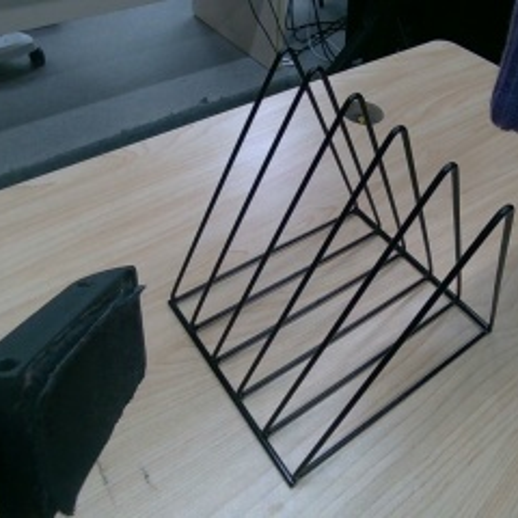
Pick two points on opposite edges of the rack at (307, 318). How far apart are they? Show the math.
Physical size ≈ 24.1 cm
Edge pixels: (210, 204), (437, 373)
Size in the image = √((437 - 210)² + (373 - 204)²) = 283 px
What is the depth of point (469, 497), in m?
0.284
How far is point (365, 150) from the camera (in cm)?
50.0
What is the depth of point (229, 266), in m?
0.385
